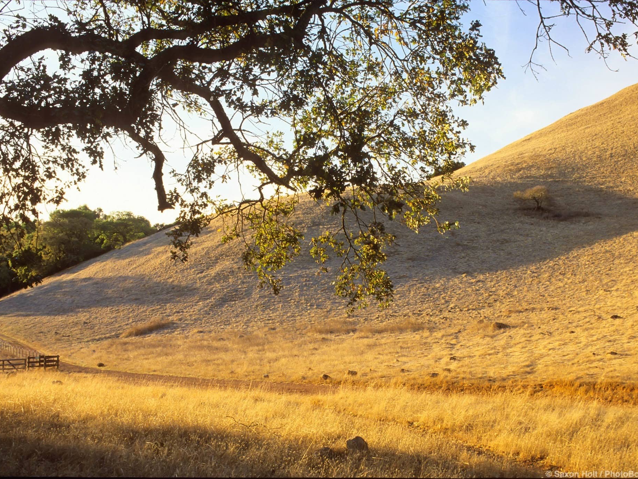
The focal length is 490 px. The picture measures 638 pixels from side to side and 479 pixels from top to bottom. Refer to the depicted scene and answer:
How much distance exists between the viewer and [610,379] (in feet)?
49.7

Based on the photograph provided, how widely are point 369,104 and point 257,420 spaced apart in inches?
238

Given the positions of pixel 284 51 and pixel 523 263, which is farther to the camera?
pixel 523 263

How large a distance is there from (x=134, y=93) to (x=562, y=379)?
15.1m

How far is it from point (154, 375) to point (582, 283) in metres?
26.8

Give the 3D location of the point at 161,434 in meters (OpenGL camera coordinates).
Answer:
(-2.28, -2.83, -7.09)

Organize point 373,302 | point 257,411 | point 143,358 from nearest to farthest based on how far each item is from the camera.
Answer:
point 257,411 < point 143,358 < point 373,302

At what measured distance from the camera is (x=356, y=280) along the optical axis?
117 ft

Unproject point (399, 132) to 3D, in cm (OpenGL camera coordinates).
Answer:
(148, 195, -891)

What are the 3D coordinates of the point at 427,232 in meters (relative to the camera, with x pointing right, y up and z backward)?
(10.40, 0.68, -46.72)

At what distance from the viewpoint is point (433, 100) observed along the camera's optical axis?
990 cm

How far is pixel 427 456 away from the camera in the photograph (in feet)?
22.4

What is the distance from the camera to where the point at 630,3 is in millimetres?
7979

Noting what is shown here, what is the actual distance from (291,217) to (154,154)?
44193 mm

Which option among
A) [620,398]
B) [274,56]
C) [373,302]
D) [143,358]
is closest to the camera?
[274,56]

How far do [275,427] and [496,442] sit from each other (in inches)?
149

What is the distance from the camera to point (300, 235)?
1059cm

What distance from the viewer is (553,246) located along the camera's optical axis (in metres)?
39.2

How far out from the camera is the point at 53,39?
7.52 meters

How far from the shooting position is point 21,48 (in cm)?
739

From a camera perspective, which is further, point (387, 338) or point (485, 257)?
point (485, 257)

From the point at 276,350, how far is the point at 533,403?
15.6 metres
